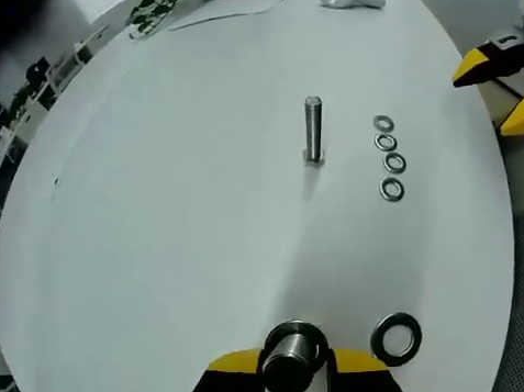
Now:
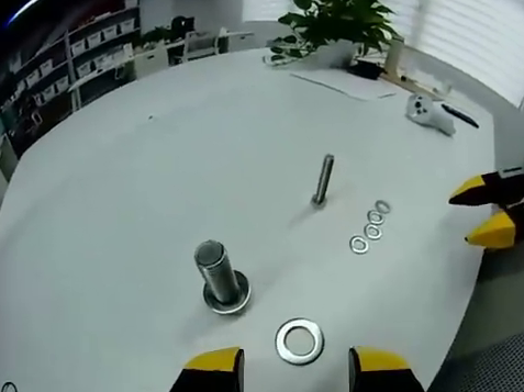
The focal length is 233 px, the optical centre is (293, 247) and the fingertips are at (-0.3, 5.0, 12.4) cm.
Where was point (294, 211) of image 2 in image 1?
[297, 179]
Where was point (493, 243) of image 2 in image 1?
out of view
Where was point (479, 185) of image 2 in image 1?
[483, 61]
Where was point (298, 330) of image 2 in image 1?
[394, 327]
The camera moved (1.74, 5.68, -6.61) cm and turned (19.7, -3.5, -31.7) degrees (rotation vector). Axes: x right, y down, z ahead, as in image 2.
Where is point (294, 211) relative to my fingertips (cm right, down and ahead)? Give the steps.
In image 1: (297, 179)
Lens distortion: small
Without the rotation = (297, 179) rotated by (-19.7, 3.5, 31.7) degrees = (323, 273)
Disparity in y = 273 − 211 = 62 px
Pixels from centre = 273 − 247 = 26 px
Depth = (focal length × move down − pixels from centre × move ahead) ÷ disparity = (233 × 5.68 − 26 × (-6.61)) ÷ 62 = (1323.44 − (-171.86)) ÷ 62 = 1495.3 ÷ 62 = 24.1 cm
Right of the camera = (x − centre x) × depth ÷ focal length = (294 − 293) × 24.1 ÷ 233 = 0.1 cm
Down from the camera = (y − centre y) × depth ÷ focal length = (211 − 247) × 24.1 ÷ 233 = -3.7 cm
Offset = (right, down, depth) − fingertips = (0.1, -3.7, 24.1) − (-0.3, 5.0, 12.4) = (0.4, -8.7, 11.7) cm
If I closed now, would that point be between the fingertips? no
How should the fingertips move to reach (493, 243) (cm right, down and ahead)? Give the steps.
In image 1: out of view, so can't triangulate
Depth by eye ≈ 14.6 cm
Right of the camera ≈ 17.3 cm
Down from the camera ≈ -0.4 cm
Offset = (right, down, depth) − fingertips = (17.3, -0.4, 14.6) − (-0.3, 5.0, 12.4) = (17.6, -5.4, 2.2) cm
If I closed now, would that point be between the fingertips? no
